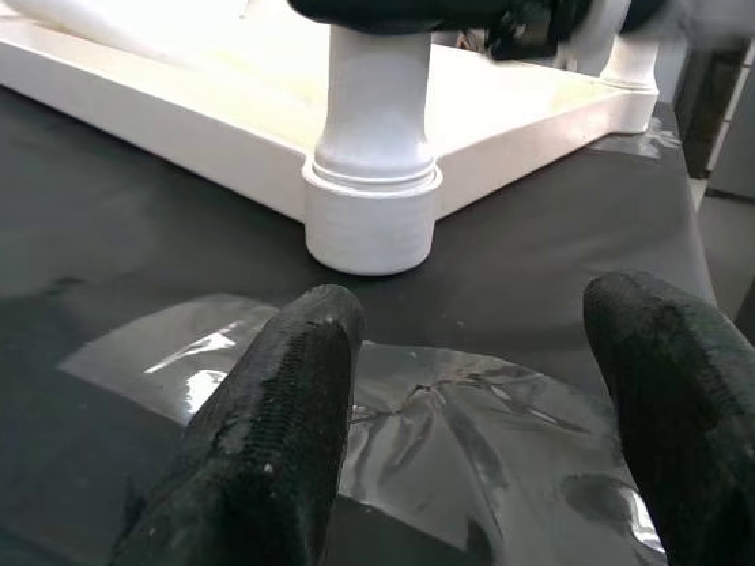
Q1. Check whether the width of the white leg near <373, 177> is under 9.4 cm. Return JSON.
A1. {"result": true}

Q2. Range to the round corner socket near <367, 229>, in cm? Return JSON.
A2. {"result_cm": 21.9}

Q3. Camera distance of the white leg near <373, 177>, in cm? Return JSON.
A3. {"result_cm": 20.9}

